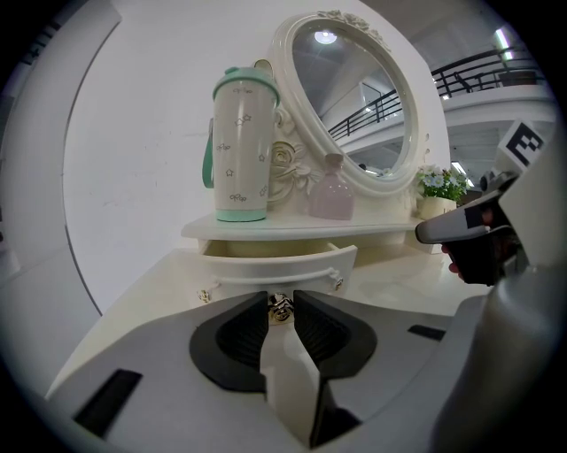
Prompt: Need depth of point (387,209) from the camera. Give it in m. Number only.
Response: 0.319

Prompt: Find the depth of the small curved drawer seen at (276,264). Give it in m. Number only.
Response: 0.101

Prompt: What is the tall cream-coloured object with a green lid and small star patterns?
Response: It is a tumbler.

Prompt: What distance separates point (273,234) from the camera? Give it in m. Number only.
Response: 0.127

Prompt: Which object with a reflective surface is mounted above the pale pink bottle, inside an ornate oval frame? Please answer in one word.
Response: Mirror

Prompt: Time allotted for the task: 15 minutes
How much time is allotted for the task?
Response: The time allotted for the task is 15 minutes.

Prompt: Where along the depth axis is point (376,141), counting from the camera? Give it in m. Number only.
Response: 2.608

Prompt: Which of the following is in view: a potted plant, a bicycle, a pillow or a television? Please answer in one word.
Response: Plant

